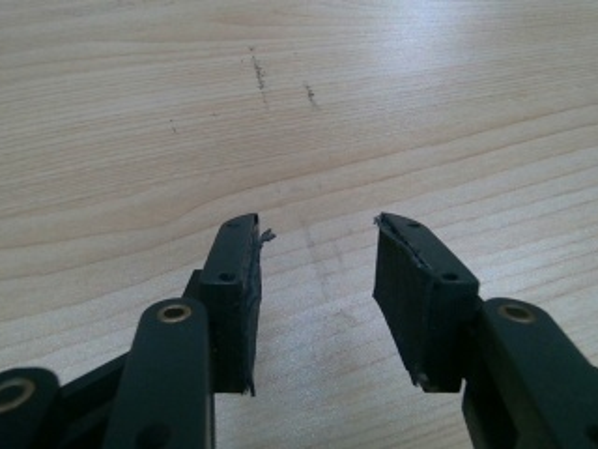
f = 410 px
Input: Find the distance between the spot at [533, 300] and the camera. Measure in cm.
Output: around 14.6 cm
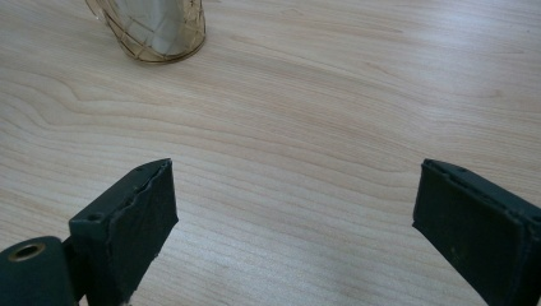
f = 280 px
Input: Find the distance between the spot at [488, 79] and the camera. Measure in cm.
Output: around 21.0 cm
